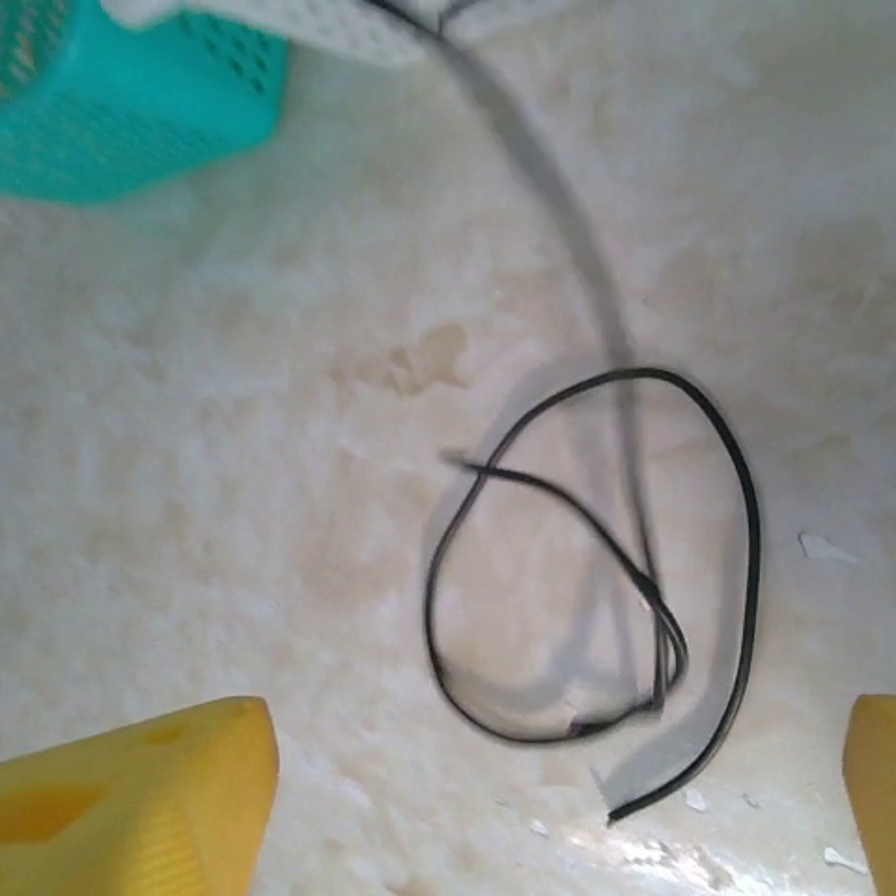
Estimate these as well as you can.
### If a marble started at the teal basket @ (81,107) and rolled straight toward the right edge of the photo, would it cross the photo's centre line?
yes

### Would the teal basket @ (81,107) sit on the right once the photo is rotated through 180 degrees?
yes

